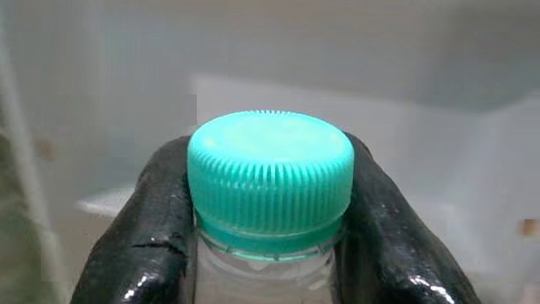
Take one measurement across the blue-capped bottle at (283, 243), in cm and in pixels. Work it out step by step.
Real span ≈ 2.4 cm
Opposite edges: (199, 243), (334, 243)
Apparent span = 334 − 199 = 135 px
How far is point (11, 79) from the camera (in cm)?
22.5
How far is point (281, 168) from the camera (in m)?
0.06
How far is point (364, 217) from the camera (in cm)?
6.5
